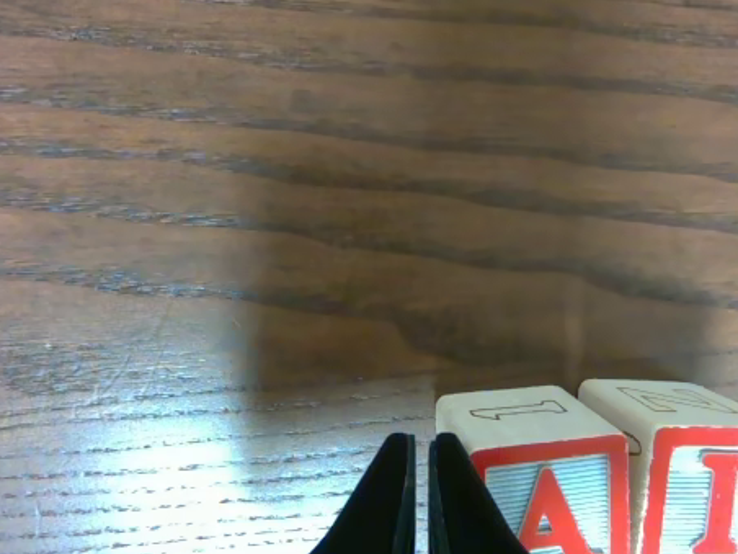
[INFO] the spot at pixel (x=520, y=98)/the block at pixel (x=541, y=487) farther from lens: the spot at pixel (x=520, y=98)
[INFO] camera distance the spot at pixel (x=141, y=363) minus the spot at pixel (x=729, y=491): 2 centimeters
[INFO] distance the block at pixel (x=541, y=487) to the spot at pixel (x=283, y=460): 6 centimeters
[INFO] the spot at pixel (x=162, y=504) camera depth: 12 centimeters
